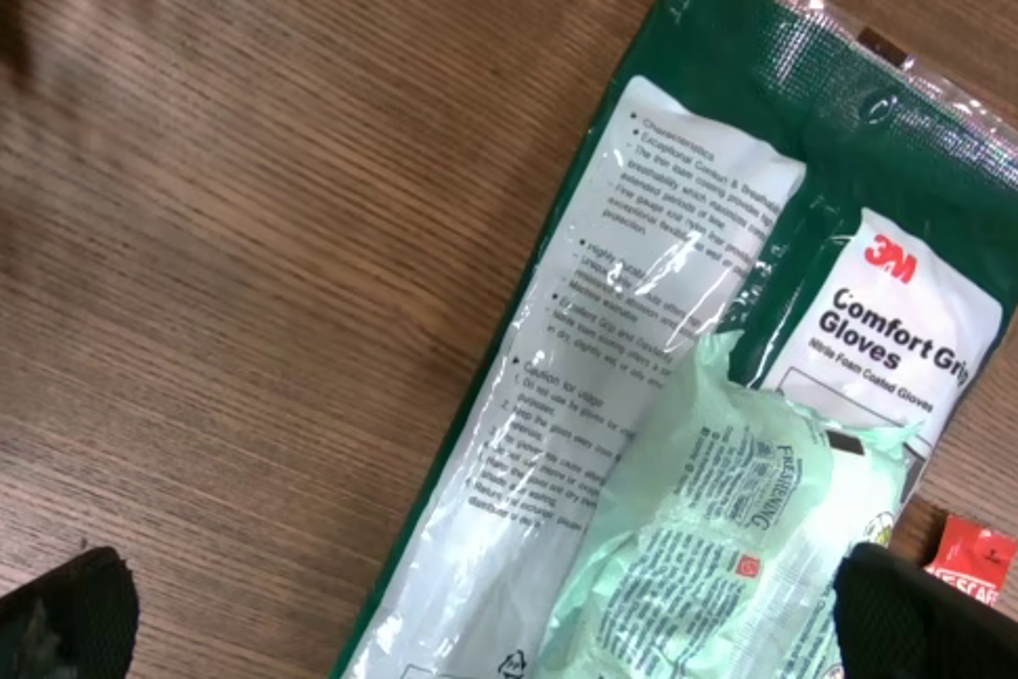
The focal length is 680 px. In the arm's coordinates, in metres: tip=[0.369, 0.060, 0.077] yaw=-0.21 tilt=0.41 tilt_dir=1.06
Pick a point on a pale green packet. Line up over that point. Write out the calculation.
Pale green packet: at (746, 493)
Spot straight below the gripper: (445, 450)
Gap right in the image ≈ 0.064 m
Gap up in the image ≈ -0.003 m
Image right, in the arm's axes = (cos(yaw), sin(yaw)) = (cos(-0.21), sin(-0.21)) = (0.978, -0.208)
Image up, in the arm's axes = (-sin(yaw), cos(yaw)) = (0.208, 0.978)
Move = gap right * image right + gap up * image up = 0.064 * (0.978, -0.208) + (-0.003) * (0.208, 0.978) = (0.062, -0.016) m
New position = tip + move = (0.369, 0.060) + (0.062, -0.016) = (0.431, 0.044) m
Distance to move = sqrt(0.062^2 + (-0.016)^2) = 0.064 m
Lined up to begin with (within 0.02 m)? 0.064 >= 0.02, so no
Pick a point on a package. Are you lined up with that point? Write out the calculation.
Package: at (765, 133)
Spot straight below the gripper: (445, 450)
Gap right in the image ≈ 0.084 m
Gap up in the image ≈ 0.084 m
Image right, in the arm's axes = (cos(yaw), sin(yaw)) = (cos(-0.21), sin(-0.21)) = (0.978, -0.208)
Image up, in the arm's axes = (-sin(yaw), cos(yaw)) = (0.208, 0.978)
Move = gap right * image right + gap up * image up = 0.084 * (0.978, -0.208) + 0.084 * (0.208, 0.978) = (0.100, 0.065) m
New position = tip + move = (0.369, 0.060) + (0.100, 0.065) = (0.469, 0.125) m
Distance to move = sqrt(0.100^2 + 0.065^2) = 0.119 m
Lined up (within 0.02 m)? 0.119 >= 0.02, so no
